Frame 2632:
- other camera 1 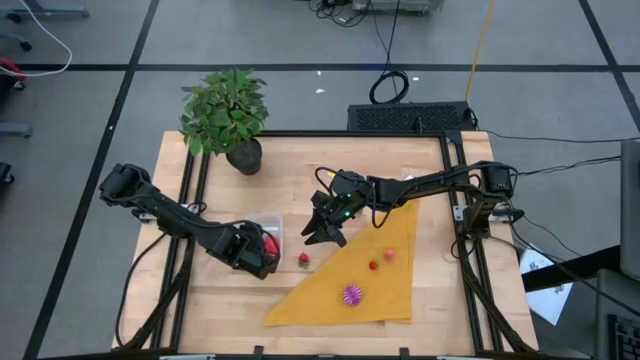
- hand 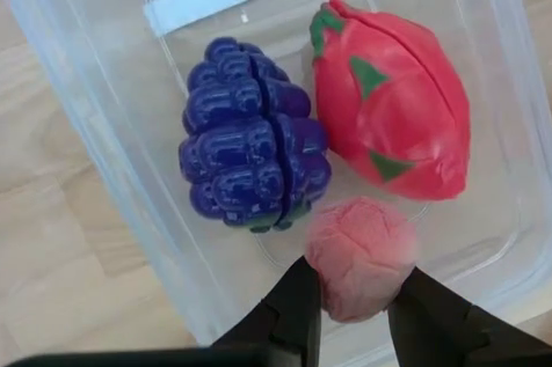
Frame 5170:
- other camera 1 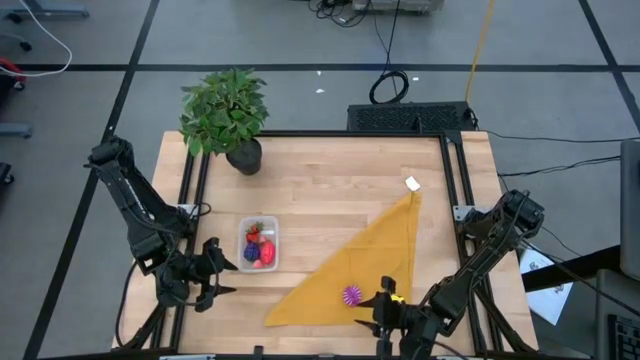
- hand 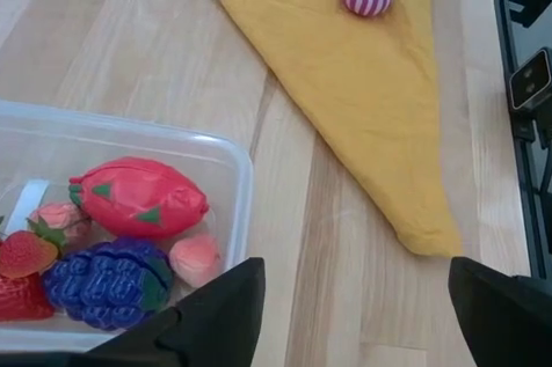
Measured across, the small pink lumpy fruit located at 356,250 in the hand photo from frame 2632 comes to 25 mm.
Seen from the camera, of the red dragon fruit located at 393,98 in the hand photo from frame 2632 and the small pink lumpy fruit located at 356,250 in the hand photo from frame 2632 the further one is the red dragon fruit.
